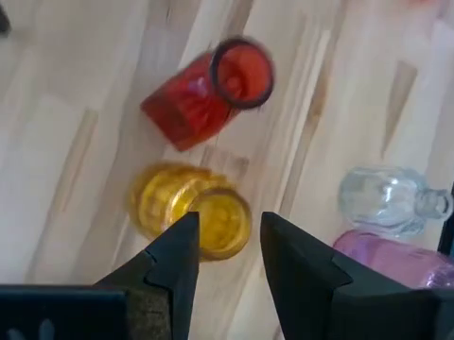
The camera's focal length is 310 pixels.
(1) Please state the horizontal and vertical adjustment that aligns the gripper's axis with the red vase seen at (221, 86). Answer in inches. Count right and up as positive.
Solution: -0.1, 1.7
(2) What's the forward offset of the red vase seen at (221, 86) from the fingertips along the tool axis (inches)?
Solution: 2.4
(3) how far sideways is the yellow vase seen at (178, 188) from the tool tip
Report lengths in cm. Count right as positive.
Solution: -2.5
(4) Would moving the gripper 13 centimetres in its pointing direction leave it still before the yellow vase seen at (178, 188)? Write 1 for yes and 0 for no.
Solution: 0
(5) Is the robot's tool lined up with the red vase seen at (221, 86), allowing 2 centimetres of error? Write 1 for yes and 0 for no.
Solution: 0
